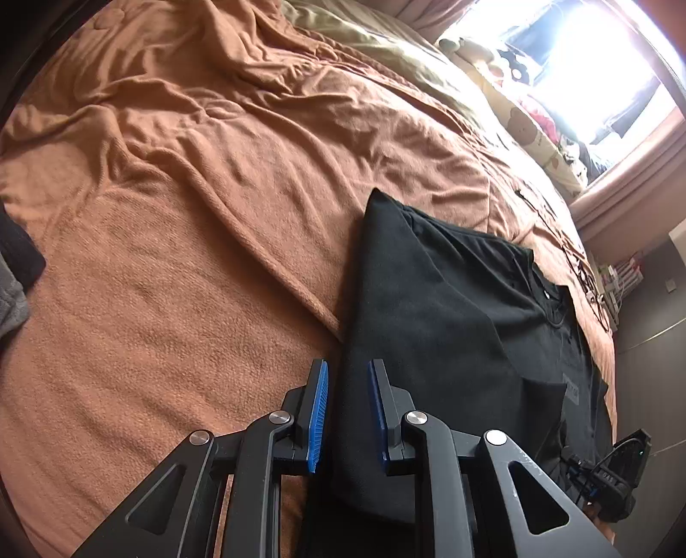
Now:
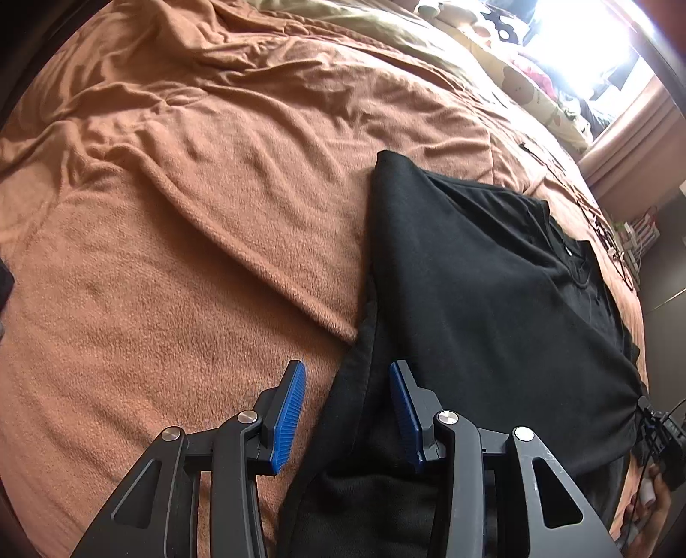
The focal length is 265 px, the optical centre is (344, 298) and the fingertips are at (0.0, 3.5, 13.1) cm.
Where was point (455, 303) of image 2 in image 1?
[438, 334]
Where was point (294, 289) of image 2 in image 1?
[329, 316]
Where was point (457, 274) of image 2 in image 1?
[443, 310]
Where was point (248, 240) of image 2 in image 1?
[290, 268]
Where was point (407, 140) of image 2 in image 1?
[418, 186]
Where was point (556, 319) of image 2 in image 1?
[527, 354]
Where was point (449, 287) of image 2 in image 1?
[434, 320]
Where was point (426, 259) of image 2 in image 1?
[414, 296]
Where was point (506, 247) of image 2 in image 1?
[490, 290]
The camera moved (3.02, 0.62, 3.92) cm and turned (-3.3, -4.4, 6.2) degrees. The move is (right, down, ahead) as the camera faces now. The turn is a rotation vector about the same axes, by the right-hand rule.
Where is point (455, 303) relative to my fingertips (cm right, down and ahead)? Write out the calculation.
Same point in image 1: (438, 334)
Lens distortion: too large to triangulate
Depth ≈ 15.9 cm
Right of the camera ≈ 7.1 cm
Down from the camera ≈ 0.3 cm
Offset = (right, down, depth) - fingertips = (7.1, 0.3, 15.9) - (0.0, 3.5, 13.1) = (7.1, -3.2, 2.8) cm
Between the fingers? no
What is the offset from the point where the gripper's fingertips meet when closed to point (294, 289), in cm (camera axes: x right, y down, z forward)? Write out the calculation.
Same point in image 1: (329, 316)
Lens distortion: small
Without the rotation = (329, 316) rotated by (3.3, 4.4, -6.2) degrees = (351, 301)
Shift in x = 351 - 294 = 57 px
Pixels from centre = 351 - 344 = 7 px
Depth = (focal length · move right - pixels from centre · move ahead) / shift = (265 · 3.02 - 7 · 3.92) / 57 = (800.3 - 27.44) / 57 = 772.86 / 57 = 13.6 cm
Right of the camera = (x - centre x) · depth / focal length = (294 - 344) · 13.6 / 265 = -2.6 cm
Down from the camera = (y - centre y) · depth / focal length = (289 - 298) · 13.6 / 265 = -0.5 cm
Offset = (right, down, depth) - fingertips = (-2.6, -0.5, 13.6) - (0.0, 3.5, 13.1) = (-2.6, -4.0, 0.5) cm
Between the fingers? no
